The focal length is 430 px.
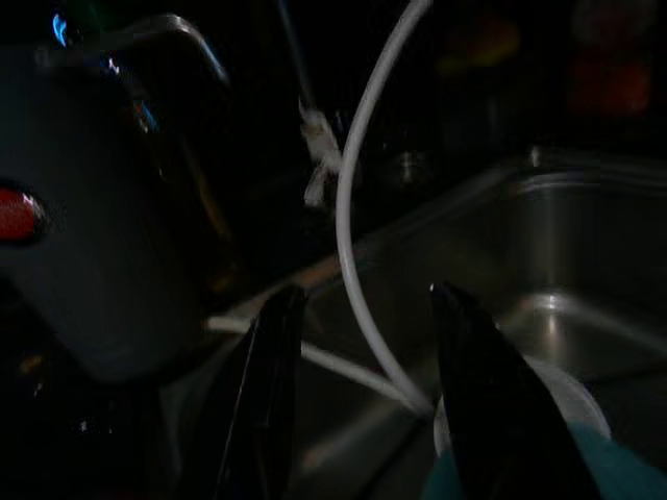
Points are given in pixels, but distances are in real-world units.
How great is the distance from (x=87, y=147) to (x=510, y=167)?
46.0 centimetres

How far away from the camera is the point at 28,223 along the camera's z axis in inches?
10.61

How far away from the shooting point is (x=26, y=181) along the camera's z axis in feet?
0.868

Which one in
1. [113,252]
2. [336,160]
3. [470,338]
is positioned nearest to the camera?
[470,338]

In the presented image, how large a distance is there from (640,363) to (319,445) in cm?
36.5

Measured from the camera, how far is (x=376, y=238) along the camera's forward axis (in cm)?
44.6

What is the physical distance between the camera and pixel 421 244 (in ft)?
1.516

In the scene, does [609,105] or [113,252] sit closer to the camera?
[113,252]

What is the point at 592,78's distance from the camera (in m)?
0.520

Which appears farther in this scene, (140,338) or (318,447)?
(318,447)

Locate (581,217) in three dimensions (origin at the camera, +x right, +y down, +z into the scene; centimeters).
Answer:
(28.4, -3.6, 49.1)

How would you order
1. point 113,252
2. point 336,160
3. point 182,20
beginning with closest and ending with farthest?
point 182,20
point 113,252
point 336,160

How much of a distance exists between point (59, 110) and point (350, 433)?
0.408 m

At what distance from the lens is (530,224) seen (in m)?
0.525

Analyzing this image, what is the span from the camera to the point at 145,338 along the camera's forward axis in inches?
13.37

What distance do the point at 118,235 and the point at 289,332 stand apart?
27.0cm

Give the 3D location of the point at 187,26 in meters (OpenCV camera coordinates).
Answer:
(-0.079, -0.117, 0.223)

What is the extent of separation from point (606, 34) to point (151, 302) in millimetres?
580

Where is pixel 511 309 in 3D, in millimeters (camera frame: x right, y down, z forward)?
(231, 82, 559)

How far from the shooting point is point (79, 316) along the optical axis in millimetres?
310

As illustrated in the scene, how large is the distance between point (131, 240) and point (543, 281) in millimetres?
486

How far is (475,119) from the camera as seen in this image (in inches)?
20.89

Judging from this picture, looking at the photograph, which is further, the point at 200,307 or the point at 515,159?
the point at 515,159
